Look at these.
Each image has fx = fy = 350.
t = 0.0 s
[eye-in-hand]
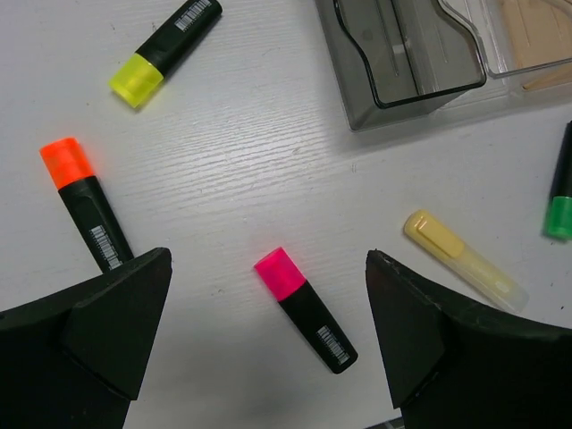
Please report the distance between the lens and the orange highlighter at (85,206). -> Roughly 24.6 centimeters.
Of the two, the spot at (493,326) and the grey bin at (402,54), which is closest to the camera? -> The spot at (493,326).
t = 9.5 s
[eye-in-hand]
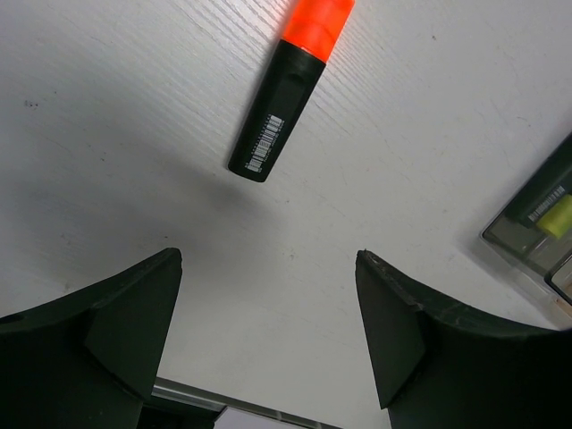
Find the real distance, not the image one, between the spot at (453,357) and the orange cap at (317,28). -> Roughly 15.9 centimeters.
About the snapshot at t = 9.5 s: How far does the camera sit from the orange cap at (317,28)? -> Roughly 17.0 centimeters.
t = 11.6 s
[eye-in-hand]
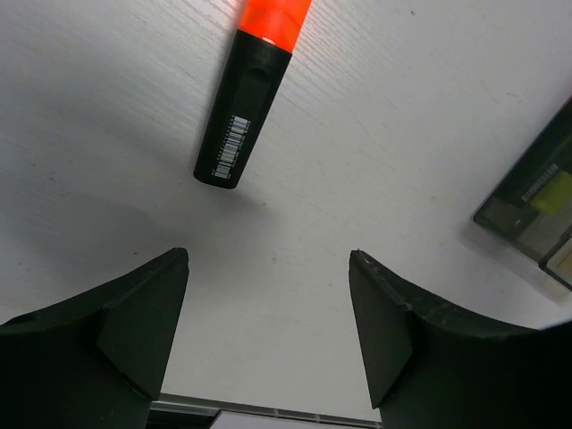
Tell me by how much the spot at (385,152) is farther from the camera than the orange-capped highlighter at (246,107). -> Roughly 5.5 centimeters.
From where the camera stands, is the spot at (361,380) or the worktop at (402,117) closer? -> The worktop at (402,117).
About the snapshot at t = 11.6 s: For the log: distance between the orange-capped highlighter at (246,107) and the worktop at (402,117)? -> Roughly 10.2 centimeters.
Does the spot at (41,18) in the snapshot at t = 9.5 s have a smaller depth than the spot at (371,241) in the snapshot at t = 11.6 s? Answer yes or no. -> Yes.
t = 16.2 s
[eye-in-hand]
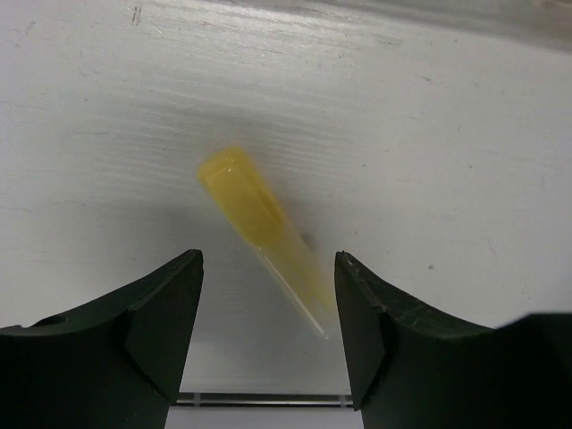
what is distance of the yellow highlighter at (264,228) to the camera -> Roughly 15.9 centimeters.
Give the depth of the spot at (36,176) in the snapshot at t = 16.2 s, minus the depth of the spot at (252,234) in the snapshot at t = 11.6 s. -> -6.3 centimeters.
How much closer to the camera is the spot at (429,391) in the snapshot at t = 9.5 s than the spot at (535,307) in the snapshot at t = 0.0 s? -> 22.1 centimeters.
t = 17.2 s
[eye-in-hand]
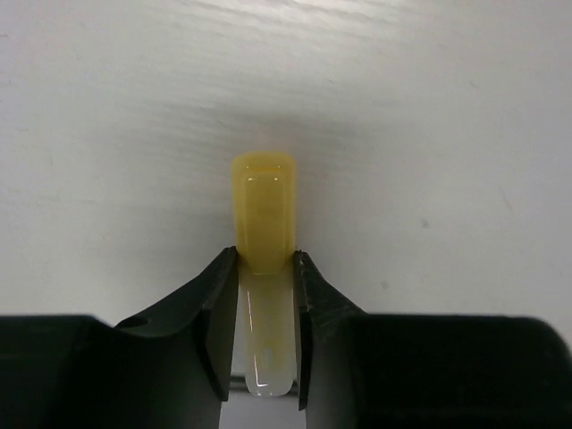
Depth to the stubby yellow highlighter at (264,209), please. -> Roughly 13.1 centimeters.
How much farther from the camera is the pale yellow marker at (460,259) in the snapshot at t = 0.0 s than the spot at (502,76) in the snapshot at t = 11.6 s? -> 5.6 centimeters.
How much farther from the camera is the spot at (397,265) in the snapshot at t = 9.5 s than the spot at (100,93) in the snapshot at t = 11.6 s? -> 12.4 centimeters.
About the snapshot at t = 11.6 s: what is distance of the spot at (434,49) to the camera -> Roughly 19.8 centimeters.
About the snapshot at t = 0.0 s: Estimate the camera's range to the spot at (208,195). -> Roughly 27.1 centimeters.
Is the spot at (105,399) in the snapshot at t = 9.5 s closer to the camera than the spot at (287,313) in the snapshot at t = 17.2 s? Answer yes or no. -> Yes.
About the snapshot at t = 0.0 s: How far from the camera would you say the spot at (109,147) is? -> Roughly 26.4 centimeters.
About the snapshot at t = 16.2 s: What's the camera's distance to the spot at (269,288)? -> Roughly 19.0 centimeters.
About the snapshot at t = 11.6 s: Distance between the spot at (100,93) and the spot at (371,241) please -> Roughly 19.0 centimeters.
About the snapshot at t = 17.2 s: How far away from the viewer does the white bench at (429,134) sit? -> Roughly 14.1 centimeters.
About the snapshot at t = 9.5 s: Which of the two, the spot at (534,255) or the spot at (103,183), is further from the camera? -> The spot at (534,255).
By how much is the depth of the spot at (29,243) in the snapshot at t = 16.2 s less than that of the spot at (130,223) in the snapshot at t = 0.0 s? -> 9.8 centimeters.
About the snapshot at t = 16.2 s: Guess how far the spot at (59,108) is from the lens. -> Roughly 14.3 centimeters.
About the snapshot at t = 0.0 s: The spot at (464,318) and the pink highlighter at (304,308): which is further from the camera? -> The pink highlighter at (304,308).
